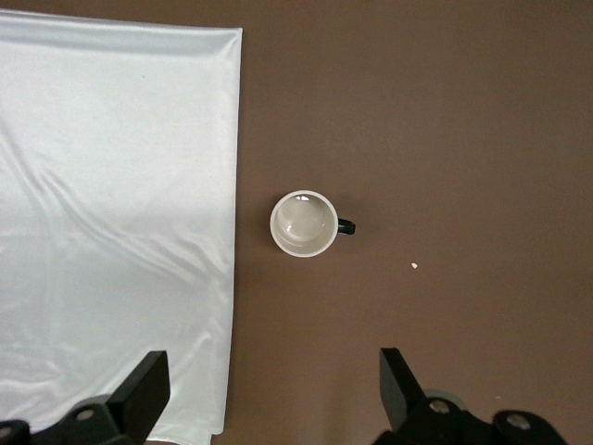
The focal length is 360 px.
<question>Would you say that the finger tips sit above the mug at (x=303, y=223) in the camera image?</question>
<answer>no</answer>
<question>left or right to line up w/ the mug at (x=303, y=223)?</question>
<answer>right</answer>
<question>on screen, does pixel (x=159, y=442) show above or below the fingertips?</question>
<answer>below</answer>
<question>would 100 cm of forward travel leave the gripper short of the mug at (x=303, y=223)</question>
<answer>no</answer>
